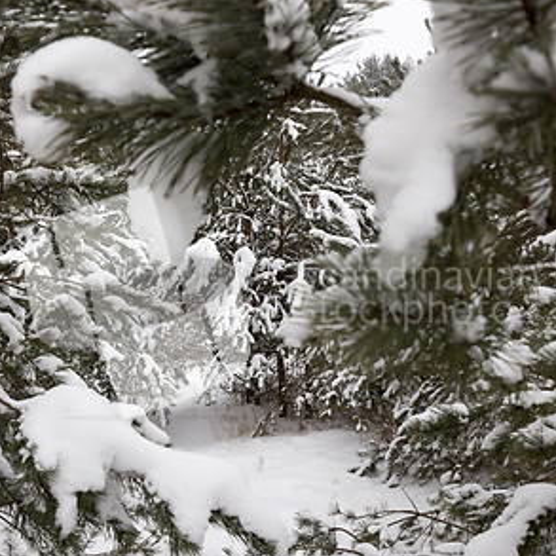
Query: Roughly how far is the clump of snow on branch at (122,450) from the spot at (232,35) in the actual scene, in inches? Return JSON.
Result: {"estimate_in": 27.1}
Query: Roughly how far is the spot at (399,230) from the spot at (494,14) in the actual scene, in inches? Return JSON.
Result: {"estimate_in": 8.3}
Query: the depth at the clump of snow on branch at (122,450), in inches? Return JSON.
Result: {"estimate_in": 42.3}
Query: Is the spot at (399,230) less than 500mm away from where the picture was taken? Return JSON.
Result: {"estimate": false}
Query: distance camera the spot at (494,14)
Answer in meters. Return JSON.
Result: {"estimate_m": 0.609}
